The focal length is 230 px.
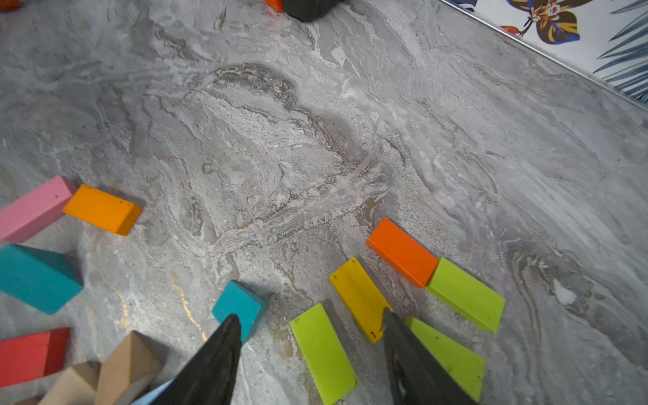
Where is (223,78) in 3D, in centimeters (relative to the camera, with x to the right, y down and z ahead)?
(-11.8, -14.5, 29.6)

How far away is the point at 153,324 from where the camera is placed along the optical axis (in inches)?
7.39

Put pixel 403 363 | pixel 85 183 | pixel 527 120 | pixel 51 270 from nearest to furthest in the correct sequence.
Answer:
pixel 403 363, pixel 51 270, pixel 85 183, pixel 527 120

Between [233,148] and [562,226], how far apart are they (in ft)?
1.23

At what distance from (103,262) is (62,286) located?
0.03 m

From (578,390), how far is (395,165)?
238 millimetres

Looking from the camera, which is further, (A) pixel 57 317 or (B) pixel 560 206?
(B) pixel 560 206

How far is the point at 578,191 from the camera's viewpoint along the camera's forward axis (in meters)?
0.27

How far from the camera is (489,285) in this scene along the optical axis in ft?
0.72

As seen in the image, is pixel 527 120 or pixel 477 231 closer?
pixel 477 231

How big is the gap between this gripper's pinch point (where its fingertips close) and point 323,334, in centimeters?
10.2

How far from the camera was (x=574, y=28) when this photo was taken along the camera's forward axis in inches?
13.65

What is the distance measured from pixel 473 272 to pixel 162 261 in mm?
297

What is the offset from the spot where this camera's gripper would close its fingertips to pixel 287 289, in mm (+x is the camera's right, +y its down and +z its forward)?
(-25, 27, 112)

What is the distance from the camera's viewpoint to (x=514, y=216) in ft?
0.81

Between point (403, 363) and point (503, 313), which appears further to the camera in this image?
point (503, 313)

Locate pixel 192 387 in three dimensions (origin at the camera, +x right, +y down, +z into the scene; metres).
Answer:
(-0.032, 0.047, 0.060)

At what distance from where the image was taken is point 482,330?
20.4 centimetres

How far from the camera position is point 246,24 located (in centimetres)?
33.9

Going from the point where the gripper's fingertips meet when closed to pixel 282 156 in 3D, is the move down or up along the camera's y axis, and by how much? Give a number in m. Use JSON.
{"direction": "up", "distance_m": 0.095}

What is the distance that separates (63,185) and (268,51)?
0.898ft

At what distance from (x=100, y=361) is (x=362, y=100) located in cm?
35.2

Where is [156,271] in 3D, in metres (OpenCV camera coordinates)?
(-0.142, 0.061, 0.204)

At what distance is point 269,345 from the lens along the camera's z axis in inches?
7.46

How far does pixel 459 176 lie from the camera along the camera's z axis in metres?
0.26

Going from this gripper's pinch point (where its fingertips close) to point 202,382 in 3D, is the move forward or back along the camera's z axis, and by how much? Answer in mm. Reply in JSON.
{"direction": "back", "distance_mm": 32}

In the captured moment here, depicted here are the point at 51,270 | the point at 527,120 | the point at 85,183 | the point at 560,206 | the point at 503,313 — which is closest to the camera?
the point at 51,270
